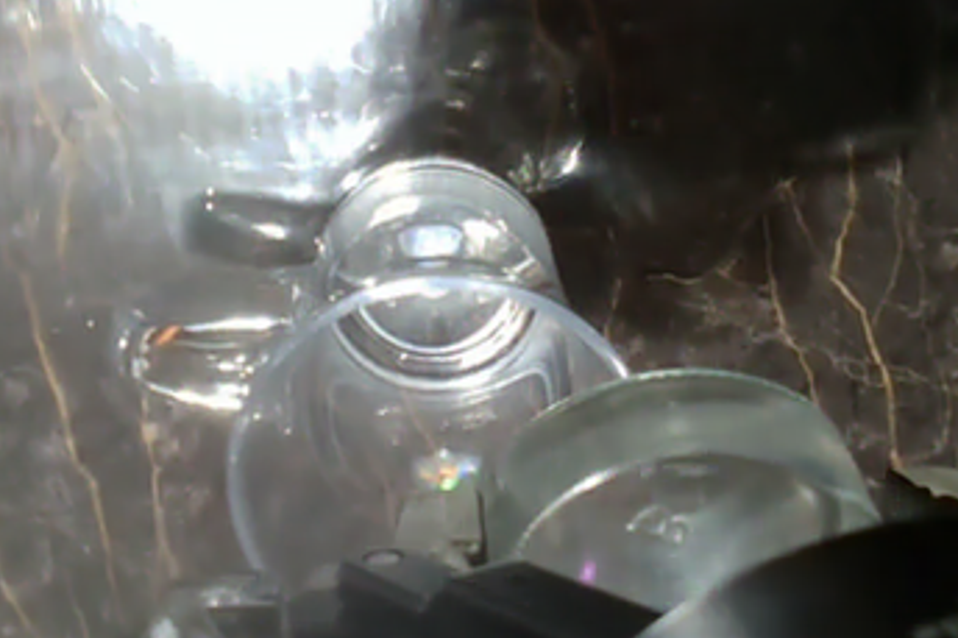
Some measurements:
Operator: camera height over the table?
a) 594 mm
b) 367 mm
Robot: b)
